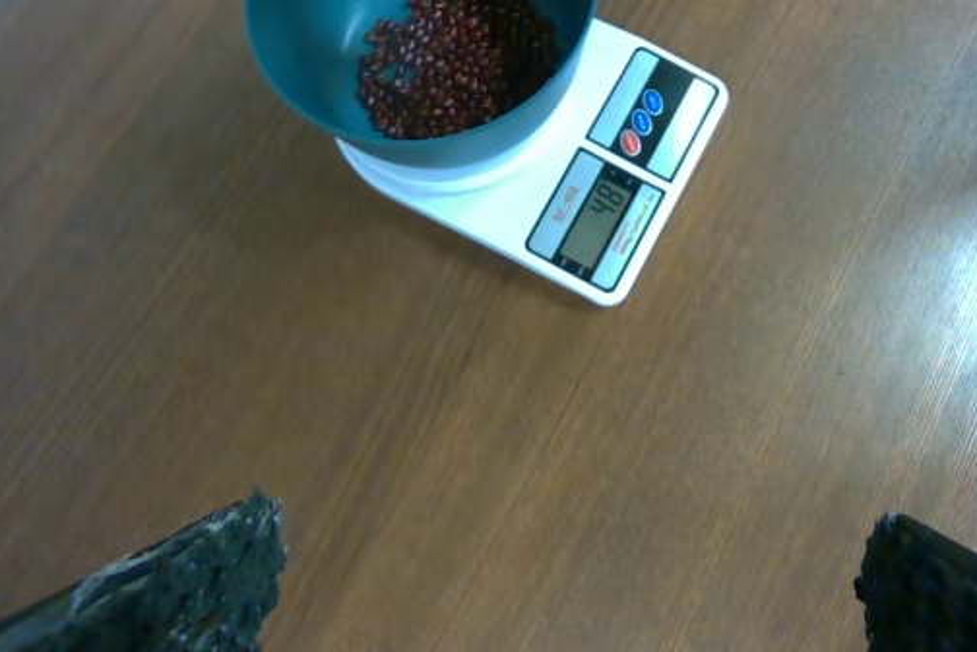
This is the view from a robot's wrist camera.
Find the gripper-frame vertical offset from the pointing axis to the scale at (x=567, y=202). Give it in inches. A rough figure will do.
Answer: For the arm to point straight at the scale at (x=567, y=202), its up/down shift in the gripper frame is 1 inch down.
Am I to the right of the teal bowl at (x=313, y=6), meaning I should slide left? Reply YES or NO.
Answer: YES.
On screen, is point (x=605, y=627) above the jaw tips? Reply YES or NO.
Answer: NO.
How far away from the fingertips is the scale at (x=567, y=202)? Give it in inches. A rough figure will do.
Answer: Approximately 11 inches.
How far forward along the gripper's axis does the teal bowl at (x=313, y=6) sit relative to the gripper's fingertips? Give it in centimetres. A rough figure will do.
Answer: About 30 centimetres along the axis.
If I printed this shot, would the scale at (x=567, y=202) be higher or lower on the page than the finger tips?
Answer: The scale at (x=567, y=202) is higher in the shot.
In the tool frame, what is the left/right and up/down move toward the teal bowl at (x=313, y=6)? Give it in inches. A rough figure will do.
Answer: Move 6 inches to the left and 3 inches up.
